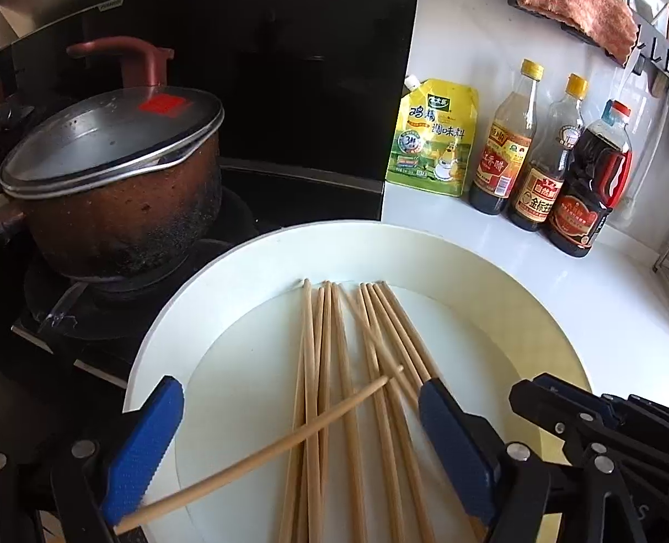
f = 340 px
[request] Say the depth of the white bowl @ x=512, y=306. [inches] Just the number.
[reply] 9.8
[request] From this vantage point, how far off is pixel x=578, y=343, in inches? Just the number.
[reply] 12.5
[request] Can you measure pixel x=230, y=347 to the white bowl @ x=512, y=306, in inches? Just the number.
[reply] 8.8
